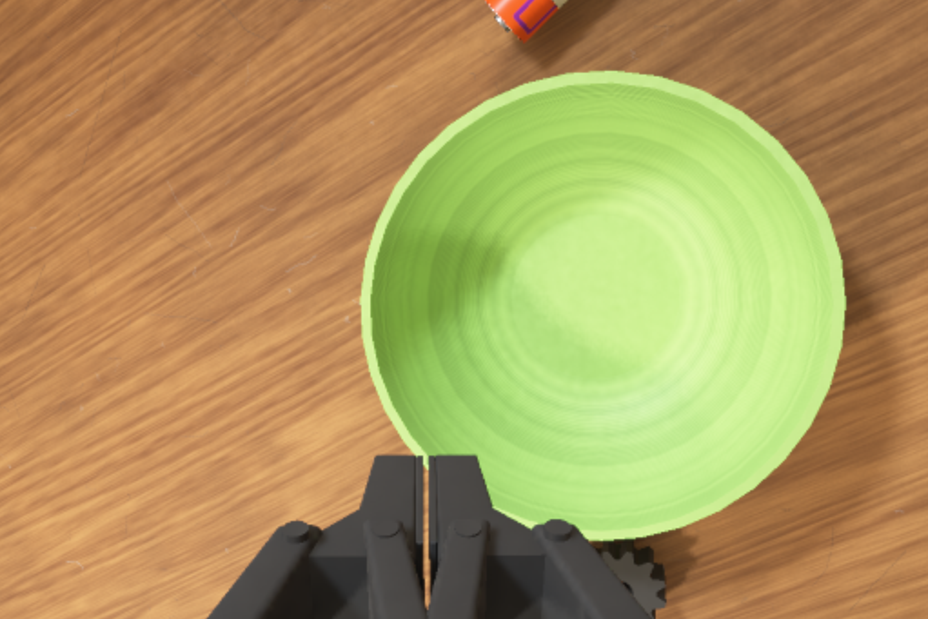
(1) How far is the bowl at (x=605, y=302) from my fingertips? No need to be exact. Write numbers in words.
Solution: thirteen centimetres
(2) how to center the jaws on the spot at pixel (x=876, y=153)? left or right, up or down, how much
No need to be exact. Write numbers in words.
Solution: right thirteen centimetres; up four centimetres
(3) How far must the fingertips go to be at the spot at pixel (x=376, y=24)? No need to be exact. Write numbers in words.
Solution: eighteen centimetres
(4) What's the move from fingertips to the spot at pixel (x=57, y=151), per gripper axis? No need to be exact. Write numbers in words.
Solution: left fourteen centimetres; up three centimetres; forward eighteen centimetres
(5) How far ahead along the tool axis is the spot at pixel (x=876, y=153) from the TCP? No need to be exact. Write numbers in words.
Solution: twelve centimetres
